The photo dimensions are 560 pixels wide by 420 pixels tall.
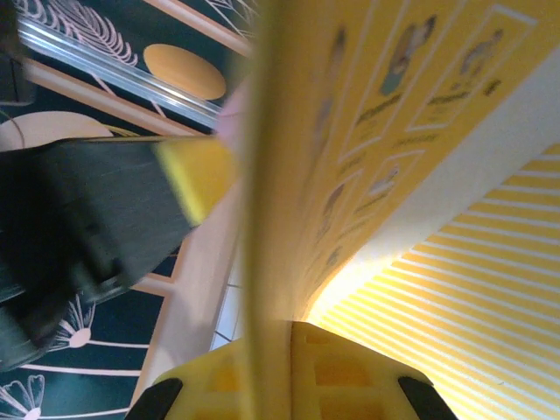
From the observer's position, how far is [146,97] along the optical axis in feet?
2.60

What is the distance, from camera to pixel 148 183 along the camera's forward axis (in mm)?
128

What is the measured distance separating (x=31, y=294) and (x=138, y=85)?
0.77m

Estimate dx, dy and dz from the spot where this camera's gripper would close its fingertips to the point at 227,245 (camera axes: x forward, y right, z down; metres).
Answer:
(0.745, -0.127, 0.042)

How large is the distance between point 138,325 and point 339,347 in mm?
762

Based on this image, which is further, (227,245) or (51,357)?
(227,245)

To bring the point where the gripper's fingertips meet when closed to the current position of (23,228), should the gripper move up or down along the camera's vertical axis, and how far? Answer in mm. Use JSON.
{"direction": "up", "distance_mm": 29}

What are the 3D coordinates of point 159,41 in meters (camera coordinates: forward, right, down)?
(0.657, -0.230, -0.330)

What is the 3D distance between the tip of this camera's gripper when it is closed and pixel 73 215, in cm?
9.3

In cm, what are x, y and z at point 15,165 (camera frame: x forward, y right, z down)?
(11.6, -9.0, -1.6)

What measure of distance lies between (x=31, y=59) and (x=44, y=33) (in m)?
0.06

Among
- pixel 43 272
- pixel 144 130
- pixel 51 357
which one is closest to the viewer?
pixel 43 272

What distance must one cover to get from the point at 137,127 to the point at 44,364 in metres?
0.52

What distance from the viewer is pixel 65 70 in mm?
727

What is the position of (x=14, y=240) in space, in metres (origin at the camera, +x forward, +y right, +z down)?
(0.108, -0.084, 0.008)

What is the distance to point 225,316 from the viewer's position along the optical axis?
70.7cm

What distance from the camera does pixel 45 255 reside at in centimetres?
12.0

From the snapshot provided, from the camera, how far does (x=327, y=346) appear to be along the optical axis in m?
0.07

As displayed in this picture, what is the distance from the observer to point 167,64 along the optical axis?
0.72 m

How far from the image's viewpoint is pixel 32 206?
11.9cm

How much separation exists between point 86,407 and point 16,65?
74.4 cm

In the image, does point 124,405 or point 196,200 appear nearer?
point 196,200

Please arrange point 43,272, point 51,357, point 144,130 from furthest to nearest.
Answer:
1. point 144,130
2. point 51,357
3. point 43,272

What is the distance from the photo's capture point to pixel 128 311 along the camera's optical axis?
730 mm

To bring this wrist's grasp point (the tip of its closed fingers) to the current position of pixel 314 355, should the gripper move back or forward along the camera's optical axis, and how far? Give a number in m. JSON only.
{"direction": "back", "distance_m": 0.022}

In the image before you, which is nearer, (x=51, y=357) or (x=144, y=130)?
(x=51, y=357)

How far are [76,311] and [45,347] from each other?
0.68 meters
